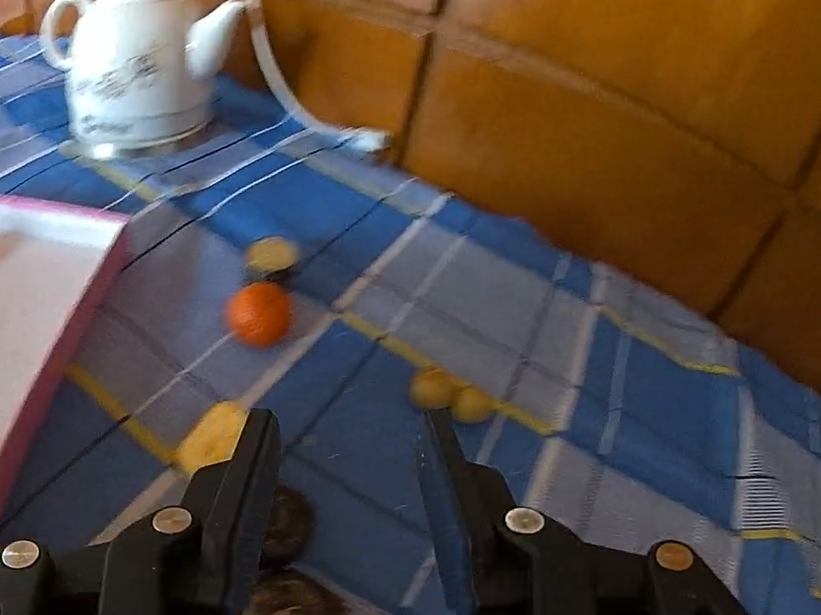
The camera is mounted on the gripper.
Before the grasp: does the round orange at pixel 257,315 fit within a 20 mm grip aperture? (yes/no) no
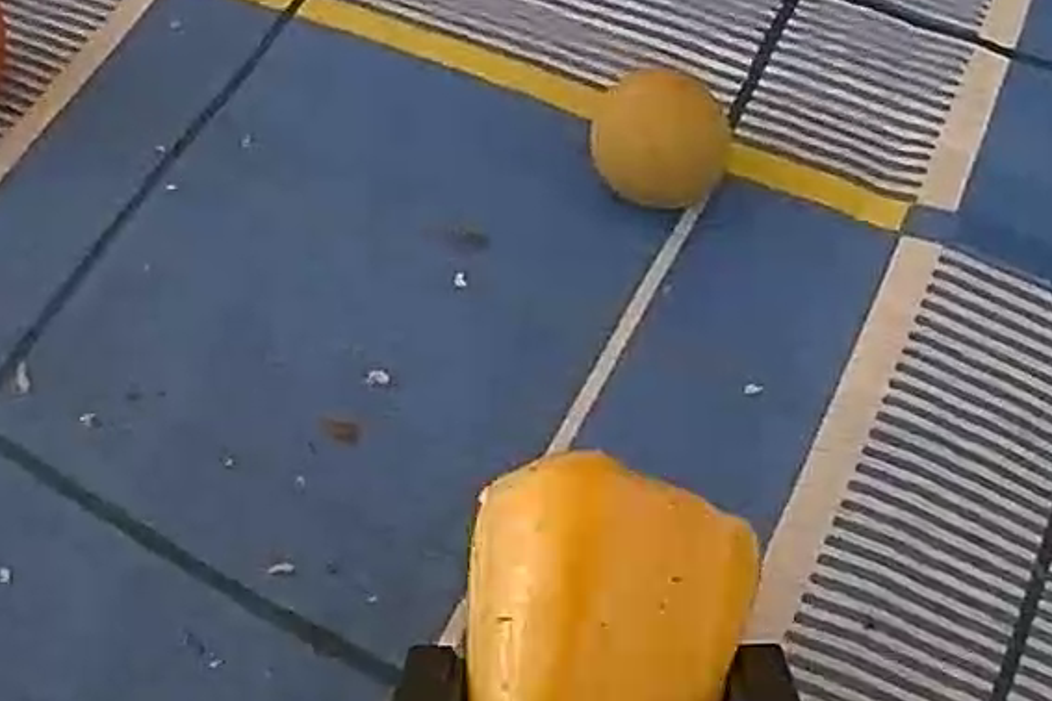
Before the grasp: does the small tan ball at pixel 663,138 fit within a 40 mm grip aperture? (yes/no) yes
